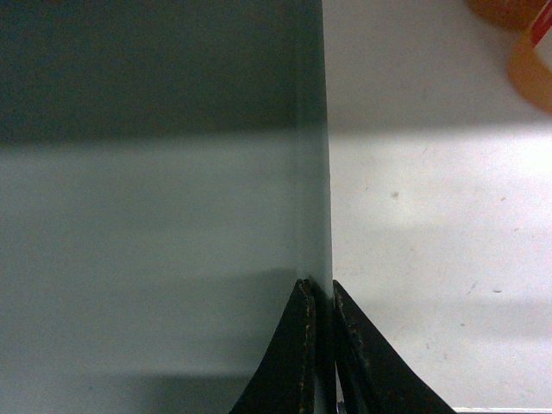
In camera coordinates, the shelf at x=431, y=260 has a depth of sixteen centimetres.
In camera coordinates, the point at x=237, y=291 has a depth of eleven centimetres.
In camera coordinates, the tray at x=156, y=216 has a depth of twelve centimetres.
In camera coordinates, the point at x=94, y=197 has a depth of twelve centimetres.
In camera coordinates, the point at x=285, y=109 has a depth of twelve centimetres.
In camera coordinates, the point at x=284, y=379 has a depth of six centimetres.
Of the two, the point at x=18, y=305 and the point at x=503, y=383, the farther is the point at x=503, y=383.
